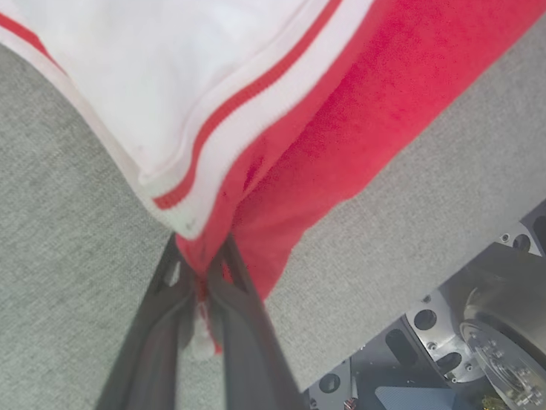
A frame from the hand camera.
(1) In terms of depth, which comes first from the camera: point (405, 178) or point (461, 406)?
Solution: point (405, 178)
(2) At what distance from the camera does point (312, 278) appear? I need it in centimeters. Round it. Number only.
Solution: 17
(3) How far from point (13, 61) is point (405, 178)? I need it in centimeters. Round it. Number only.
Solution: 17
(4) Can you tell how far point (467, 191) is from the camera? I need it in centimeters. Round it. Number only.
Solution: 18
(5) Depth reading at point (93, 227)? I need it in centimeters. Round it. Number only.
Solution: 14
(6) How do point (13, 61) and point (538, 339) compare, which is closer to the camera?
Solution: point (13, 61)
